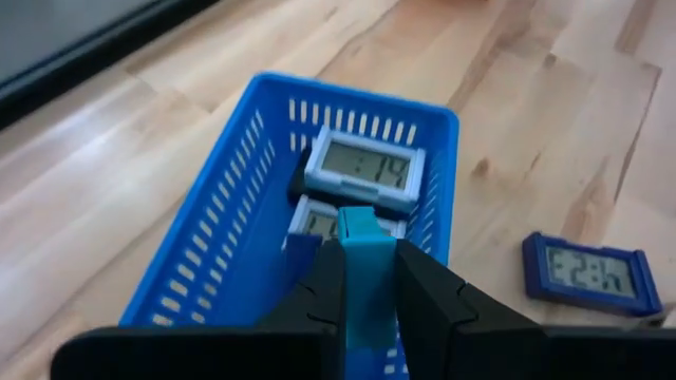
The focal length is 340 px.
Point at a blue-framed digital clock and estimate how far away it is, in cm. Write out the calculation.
Position in the image: (360, 168)
Opposite edges: (310, 156), (420, 183)
Size in pixels = sqrt((420 - 310)**2 + (183 - 156)**2) = 113 px
Real size ~ 6.2 cm
Depth = focal length * real size / size in pixels = 340 * 6.2 / 113 = 18.7 cm
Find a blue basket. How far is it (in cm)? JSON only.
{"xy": [212, 281], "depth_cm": 16.9}
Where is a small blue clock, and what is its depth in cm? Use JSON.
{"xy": [589, 278], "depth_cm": 18.4}
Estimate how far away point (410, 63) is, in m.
0.29
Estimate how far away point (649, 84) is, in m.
0.29
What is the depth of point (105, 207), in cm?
20.8
